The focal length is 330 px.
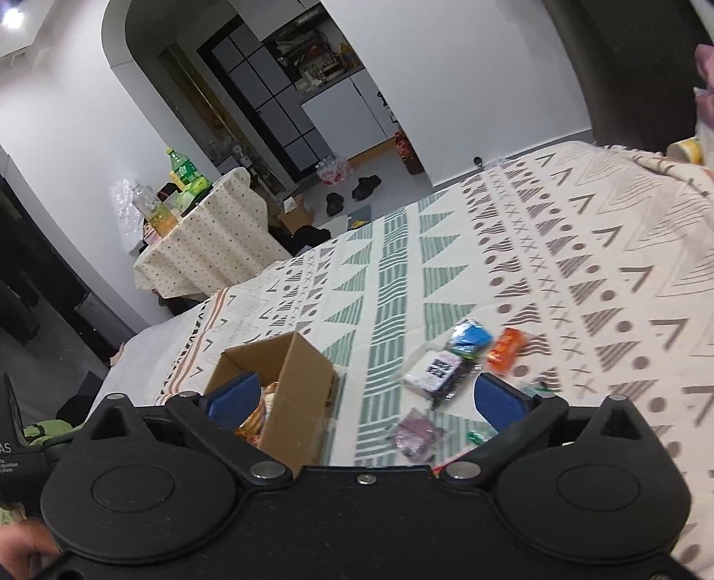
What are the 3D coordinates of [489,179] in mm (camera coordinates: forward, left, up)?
(577, -235, 216)

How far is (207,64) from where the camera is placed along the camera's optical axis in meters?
2.50

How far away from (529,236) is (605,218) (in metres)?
0.12

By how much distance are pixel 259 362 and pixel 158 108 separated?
191.9 cm

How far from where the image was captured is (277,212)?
90.93 inches

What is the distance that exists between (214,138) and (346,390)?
3.30 metres

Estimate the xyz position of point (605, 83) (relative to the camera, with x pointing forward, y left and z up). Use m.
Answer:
(0.406, -0.451, 0.393)

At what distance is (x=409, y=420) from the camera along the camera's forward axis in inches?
12.15

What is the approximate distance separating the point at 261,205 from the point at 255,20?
2.16 metres

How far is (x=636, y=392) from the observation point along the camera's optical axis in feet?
0.67

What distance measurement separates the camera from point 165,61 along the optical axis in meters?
2.33

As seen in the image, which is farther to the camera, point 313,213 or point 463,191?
point 313,213

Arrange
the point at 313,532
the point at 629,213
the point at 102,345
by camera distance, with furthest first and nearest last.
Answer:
the point at 102,345 → the point at 629,213 → the point at 313,532

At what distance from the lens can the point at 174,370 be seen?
0.76 m

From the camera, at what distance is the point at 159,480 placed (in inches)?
1.77

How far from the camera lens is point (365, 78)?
2208 millimetres

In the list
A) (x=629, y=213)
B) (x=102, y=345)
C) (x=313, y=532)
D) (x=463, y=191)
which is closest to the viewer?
(x=313, y=532)

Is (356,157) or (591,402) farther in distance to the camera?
(356,157)

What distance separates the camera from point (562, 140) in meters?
1.27

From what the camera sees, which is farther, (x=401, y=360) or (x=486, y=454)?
(x=401, y=360)

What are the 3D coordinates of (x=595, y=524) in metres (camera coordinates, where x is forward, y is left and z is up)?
(0.034, -0.037, -0.038)

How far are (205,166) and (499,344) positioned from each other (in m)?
1.98

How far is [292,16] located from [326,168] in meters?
1.40
